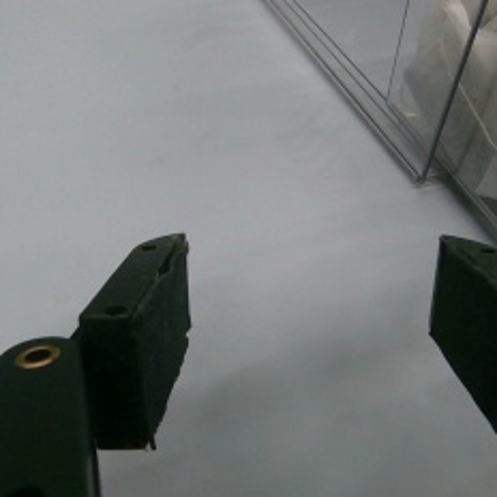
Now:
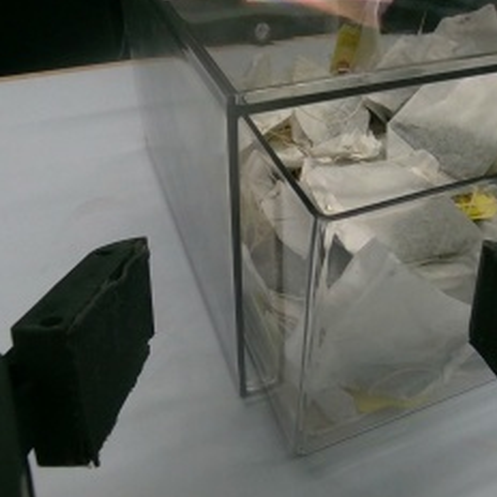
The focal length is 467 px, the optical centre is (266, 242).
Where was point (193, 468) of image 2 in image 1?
[385, 241]
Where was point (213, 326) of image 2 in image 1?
[367, 131]
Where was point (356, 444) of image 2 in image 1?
out of view
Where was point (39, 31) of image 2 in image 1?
out of view
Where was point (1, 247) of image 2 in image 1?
[124, 68]
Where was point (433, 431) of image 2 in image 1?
out of view
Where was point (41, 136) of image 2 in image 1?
out of view
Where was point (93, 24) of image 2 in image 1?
out of view
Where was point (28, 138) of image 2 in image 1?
out of view
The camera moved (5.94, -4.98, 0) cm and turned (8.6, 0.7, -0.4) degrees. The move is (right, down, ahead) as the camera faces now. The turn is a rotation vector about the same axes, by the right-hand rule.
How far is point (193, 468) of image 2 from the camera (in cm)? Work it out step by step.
In image 1: (385, 241)
Lens distortion: small
With the camera's turn undone = (385, 241) rotated by (-8.6, -0.7, 0.4) degrees = (380, 312)
Disparity in x = 380 − 193 = 187 px
Pixels from centre = 380 − 266 = 114 px
Depth = (focal length × move right − pixels from centre × move ahead) / disparity = (467 × 5.94 − 114 × 0) / 187 = (2773.98 − 0) / 187 = 2773.98 / 187 = 14.8 cm
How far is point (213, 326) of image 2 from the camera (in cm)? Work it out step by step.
In image 1: (367, 131)
Lens distortion: small
With the camera's turn undone = (367, 131) rotated by (-8.6, -0.7, 0.4) degrees = (359, 204)
Disparity in x = 359 − 213 = 146 px
Pixels from centre = 359 − 266 = 93 px
Depth = (focal length × move right − pixels from centre × move ahead) / disparity = (467 × 5.94 − 93 × 0) / 146 = (2773.98 − 0) / 146 = 2773.98 / 146 = 19.0 cm
